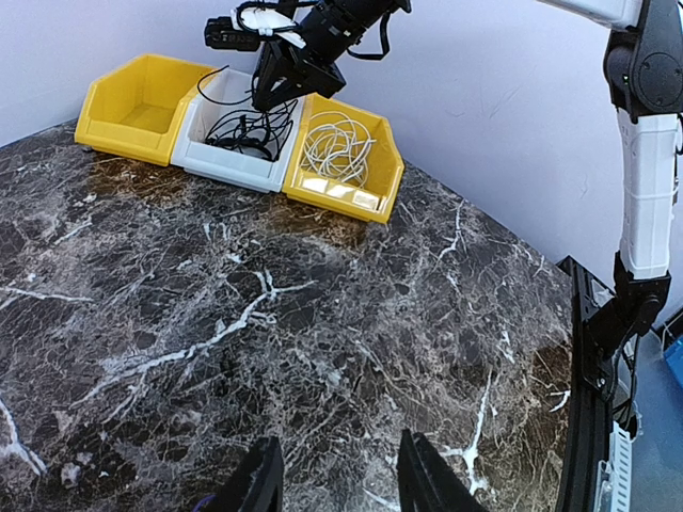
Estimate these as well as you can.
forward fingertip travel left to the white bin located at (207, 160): 29 cm
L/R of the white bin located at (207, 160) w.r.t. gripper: Left
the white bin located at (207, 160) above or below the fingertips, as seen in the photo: Above
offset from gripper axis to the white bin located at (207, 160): Left: 13 cm / up: 4 cm
